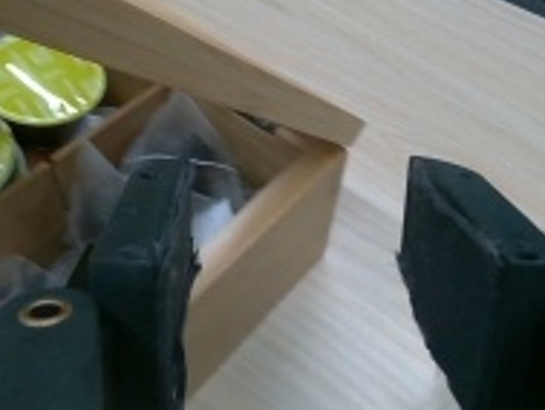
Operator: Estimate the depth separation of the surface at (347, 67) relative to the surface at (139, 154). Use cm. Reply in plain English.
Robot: The depth offset of the surface at (347, 67) relative to the surface at (139, 154) is 14.0 cm.
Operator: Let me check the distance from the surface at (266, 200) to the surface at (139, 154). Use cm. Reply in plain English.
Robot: The straight-line distance between the surface at (266, 200) and the surface at (139, 154) is 5.7 cm.
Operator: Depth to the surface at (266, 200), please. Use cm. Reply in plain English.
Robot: In camera coordinates, the surface at (266, 200) has a depth of 22.4 cm.
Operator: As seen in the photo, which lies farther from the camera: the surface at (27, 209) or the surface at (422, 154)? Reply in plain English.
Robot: As for the surface at (27, 209) and the surface at (422, 154), the farther away is the surface at (422, 154).
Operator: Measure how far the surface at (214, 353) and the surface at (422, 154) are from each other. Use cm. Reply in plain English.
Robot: The real-world distance between the surface at (214, 353) and the surface at (422, 154) is approximately 16.6 cm.
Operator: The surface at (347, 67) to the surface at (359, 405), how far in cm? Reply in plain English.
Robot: The segment joining the surface at (347, 67) and the surface at (359, 405) has a length of 20.8 cm.
